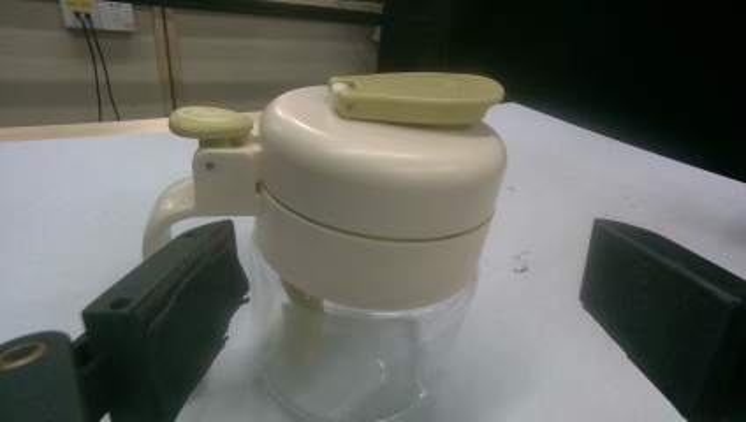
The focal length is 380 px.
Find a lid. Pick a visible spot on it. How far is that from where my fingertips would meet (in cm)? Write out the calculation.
Where the fingertips would meet: at (405, 236), depth ≈ 11.4 cm
Lid: at (389, 180), depth ≈ 9.4 cm
Forward = object depth − fingertip depth = 9.4 − 11.4 = -2.0 cm
Right of the fingertips ≈ -0.6 cm
Down from the fingertips ≈ -1.5 cm
Distance = √(forward² + right² + down²) = √((-2.0)² + (-0.6)² + (-1.5)²) = 2.6 cm
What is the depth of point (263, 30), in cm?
144.7
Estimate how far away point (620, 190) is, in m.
0.407
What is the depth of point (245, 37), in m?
1.426
